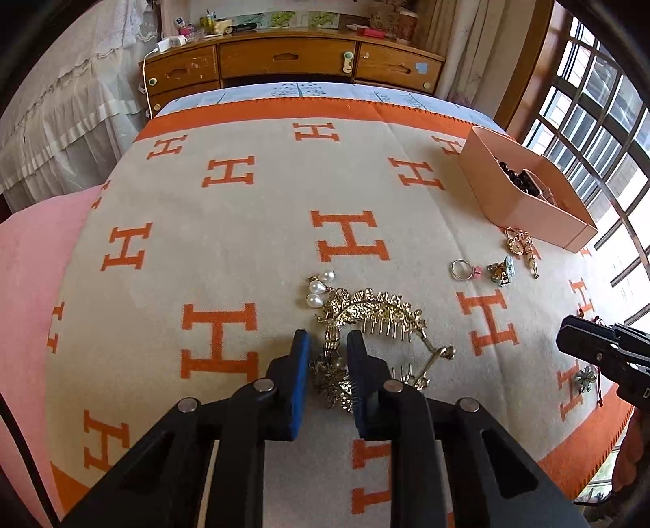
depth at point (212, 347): 12.4 centimetres
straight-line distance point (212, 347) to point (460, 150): 34.2 centimetres
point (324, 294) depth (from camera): 14.5 centimetres
